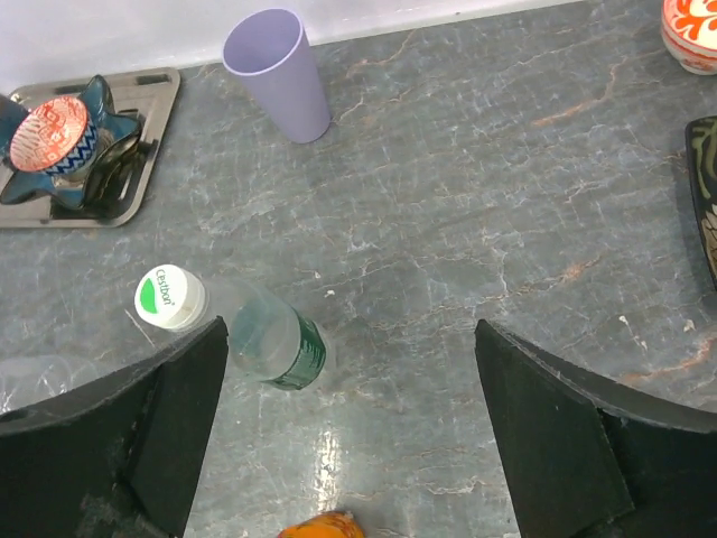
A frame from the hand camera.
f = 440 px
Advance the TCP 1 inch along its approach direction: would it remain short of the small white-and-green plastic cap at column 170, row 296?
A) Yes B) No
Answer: A)
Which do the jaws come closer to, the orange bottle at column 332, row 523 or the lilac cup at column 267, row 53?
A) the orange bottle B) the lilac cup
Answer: A)
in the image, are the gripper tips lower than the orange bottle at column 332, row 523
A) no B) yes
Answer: A)
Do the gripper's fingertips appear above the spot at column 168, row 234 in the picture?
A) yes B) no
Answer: B)
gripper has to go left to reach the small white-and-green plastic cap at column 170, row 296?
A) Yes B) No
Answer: A)
